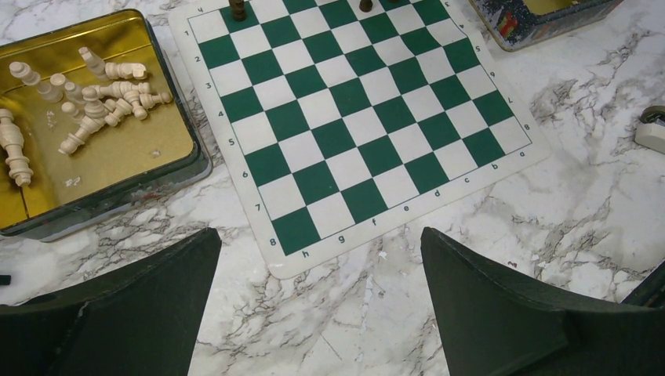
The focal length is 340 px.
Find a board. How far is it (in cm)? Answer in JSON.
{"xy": [372, 121], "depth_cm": 36.9}
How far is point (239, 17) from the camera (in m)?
0.390
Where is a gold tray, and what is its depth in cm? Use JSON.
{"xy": [125, 150], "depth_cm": 33.7}
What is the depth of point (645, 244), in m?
0.357
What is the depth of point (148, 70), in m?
0.361
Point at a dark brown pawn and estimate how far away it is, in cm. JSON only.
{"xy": [238, 17], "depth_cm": 39.0}
